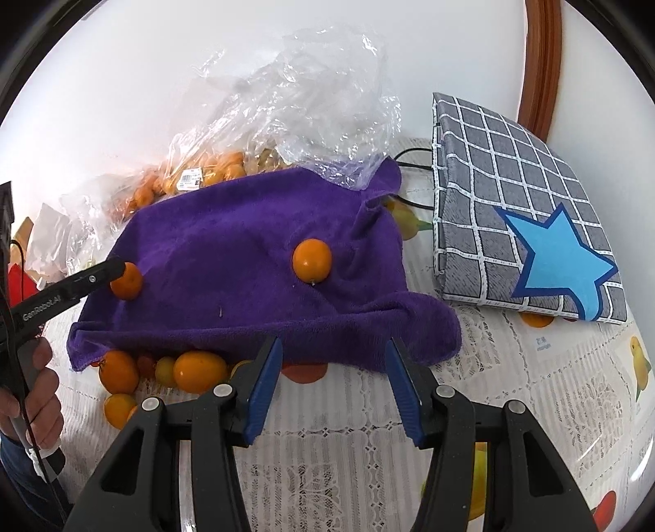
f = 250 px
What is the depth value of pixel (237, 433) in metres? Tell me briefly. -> Pixel (237, 433) appears at a camera distance of 0.061 m.
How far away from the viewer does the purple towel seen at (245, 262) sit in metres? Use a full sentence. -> From where the picture was taken, the purple towel seen at (245, 262) is about 0.230 m away.
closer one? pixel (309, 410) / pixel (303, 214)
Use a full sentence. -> Out of pixel (309, 410) and pixel (303, 214), closest to the camera is pixel (309, 410).
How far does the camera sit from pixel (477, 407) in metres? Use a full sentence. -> The estimated depth of pixel (477, 407) from the camera is 0.068 m.
